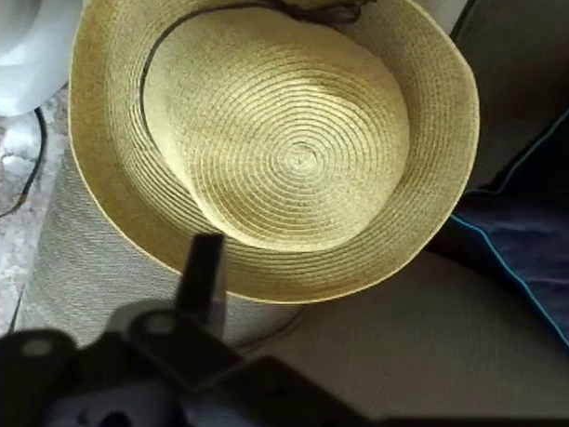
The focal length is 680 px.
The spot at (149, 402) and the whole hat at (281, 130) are 34.4cm apart.
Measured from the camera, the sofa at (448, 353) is 64.2cm away.
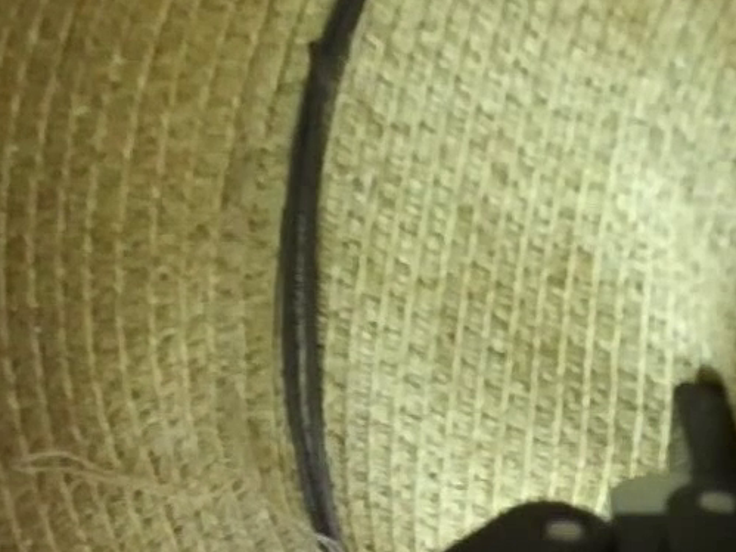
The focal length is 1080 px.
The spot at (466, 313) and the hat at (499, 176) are 2.4cm apart.
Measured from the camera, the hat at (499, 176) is 17.5cm away.
